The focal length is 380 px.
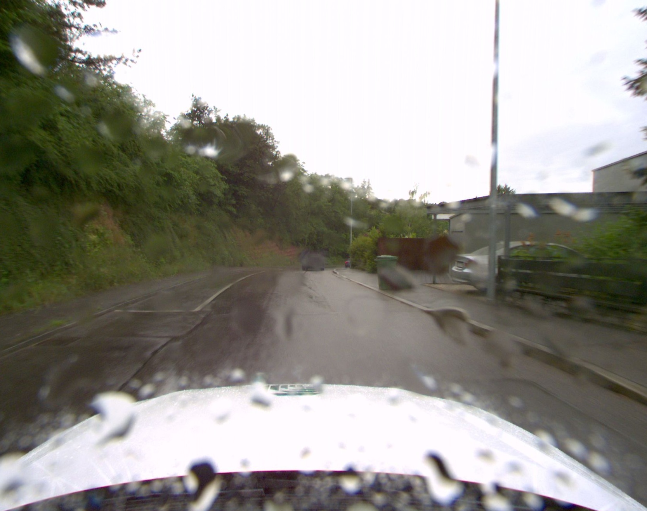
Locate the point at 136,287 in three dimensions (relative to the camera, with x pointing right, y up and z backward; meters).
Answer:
(-6.07, -1.02, -11.60)

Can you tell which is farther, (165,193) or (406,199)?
(406,199)

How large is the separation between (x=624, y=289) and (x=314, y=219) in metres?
65.9

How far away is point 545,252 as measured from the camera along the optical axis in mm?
8371

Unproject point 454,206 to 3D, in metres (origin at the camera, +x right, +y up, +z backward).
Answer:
(3.66, 1.39, -11.22)

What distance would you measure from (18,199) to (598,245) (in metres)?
12.4

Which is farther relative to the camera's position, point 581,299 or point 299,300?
point 299,300

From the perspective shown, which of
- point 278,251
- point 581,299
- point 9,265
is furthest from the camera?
point 278,251

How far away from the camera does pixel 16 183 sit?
851 cm

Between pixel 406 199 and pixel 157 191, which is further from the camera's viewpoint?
pixel 406 199

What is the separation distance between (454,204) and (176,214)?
18.4 m

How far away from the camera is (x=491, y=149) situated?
851 cm

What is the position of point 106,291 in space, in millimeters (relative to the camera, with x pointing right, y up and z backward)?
(-6295, -1019, -10281)

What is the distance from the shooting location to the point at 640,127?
6.28 metres

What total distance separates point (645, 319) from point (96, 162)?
1409 cm

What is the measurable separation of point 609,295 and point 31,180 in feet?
43.0

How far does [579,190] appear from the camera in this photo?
338 inches

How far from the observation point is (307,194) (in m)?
67.9

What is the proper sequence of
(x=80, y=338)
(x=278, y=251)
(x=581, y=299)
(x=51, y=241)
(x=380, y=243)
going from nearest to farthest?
1. (x=80, y=338)
2. (x=581, y=299)
3. (x=51, y=241)
4. (x=380, y=243)
5. (x=278, y=251)

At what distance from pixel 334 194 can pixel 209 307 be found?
7260cm

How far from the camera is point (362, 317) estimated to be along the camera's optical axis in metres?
7.70

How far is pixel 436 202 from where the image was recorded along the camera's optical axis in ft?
40.7

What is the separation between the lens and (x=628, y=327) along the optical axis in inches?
229
